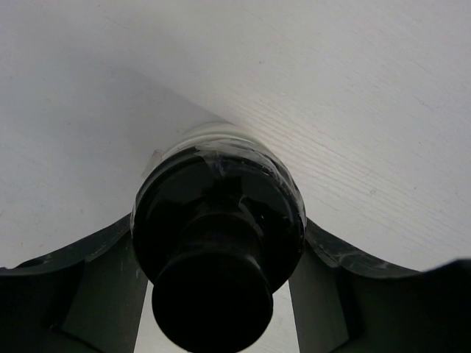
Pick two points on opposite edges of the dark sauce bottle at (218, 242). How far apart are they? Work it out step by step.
True span ≈ 5.5 cm
Edges: (135, 203), (288, 276)
Span in pixels = √((288 - 135)² + (276 - 203)²) = 170 px
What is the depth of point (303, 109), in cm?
19.1
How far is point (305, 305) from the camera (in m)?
0.100
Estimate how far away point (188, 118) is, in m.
0.187
